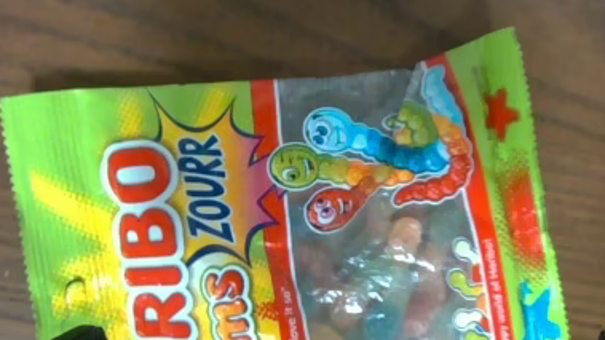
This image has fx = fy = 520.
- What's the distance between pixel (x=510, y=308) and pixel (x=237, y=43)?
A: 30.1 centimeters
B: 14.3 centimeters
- B
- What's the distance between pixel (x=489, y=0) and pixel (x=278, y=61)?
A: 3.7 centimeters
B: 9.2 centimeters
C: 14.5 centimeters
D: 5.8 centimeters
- B
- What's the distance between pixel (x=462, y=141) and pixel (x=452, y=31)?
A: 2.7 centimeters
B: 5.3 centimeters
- B
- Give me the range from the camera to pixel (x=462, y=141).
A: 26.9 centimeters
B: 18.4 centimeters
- B
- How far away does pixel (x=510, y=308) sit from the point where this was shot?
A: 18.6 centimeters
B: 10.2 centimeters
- A
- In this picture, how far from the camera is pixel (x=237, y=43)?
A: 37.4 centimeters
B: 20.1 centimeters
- B
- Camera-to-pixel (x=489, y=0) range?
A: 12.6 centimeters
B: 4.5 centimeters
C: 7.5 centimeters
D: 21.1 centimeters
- D
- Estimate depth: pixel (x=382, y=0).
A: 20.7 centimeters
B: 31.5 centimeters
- A
